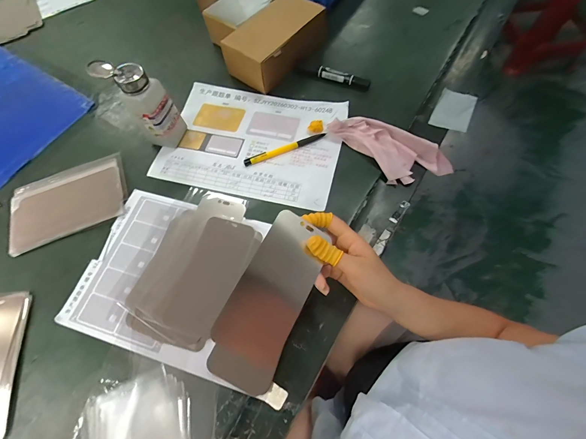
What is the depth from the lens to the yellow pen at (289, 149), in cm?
47.4
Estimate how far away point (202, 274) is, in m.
0.404
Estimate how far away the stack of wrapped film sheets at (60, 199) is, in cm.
45.9
